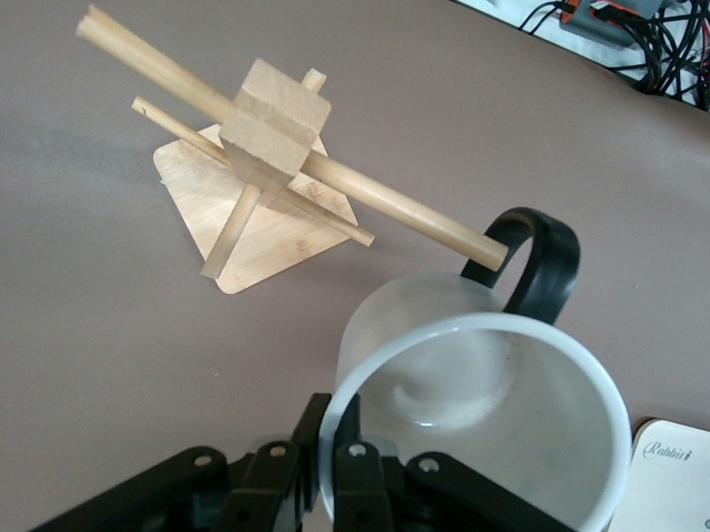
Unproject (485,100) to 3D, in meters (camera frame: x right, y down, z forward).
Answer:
(0.148, -0.199, 0.498)

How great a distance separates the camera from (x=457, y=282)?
16.5cm

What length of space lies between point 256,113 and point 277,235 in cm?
33.3

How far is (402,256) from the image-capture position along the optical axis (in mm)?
495

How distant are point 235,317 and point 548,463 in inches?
14.19

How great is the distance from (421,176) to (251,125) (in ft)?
1.27

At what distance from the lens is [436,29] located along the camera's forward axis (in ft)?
1.56

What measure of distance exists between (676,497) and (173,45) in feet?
2.89

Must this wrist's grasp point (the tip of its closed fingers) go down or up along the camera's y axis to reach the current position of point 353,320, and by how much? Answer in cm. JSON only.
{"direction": "up", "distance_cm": 4.2}

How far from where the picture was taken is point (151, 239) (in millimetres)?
432

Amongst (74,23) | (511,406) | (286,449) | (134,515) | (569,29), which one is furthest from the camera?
(569,29)

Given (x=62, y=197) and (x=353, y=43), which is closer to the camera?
(x=62, y=197)

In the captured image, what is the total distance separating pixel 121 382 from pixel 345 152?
337mm

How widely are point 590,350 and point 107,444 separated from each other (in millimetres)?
590

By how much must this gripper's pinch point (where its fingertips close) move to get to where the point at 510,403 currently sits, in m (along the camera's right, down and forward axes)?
(0.080, -0.001, 0.032)

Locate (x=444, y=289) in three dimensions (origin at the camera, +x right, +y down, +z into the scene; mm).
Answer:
(31, 7, 155)

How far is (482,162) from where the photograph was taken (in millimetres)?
505

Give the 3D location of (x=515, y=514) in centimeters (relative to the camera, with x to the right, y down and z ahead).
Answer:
(3.4, 5.3, 9.2)

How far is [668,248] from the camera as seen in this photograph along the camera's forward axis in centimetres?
58.1

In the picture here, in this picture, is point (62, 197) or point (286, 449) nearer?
point (286, 449)

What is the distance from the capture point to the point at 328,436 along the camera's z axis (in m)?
0.13

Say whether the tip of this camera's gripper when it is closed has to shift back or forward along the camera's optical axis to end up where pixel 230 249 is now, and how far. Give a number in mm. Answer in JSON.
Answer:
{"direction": "forward", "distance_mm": 66}

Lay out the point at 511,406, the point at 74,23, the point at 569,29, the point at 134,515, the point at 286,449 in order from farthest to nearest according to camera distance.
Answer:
the point at 569,29
the point at 74,23
the point at 511,406
the point at 286,449
the point at 134,515

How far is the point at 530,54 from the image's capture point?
0.51m

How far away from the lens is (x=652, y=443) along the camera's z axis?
0.61 metres

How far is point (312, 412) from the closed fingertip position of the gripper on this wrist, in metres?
0.03

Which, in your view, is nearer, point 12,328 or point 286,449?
point 286,449
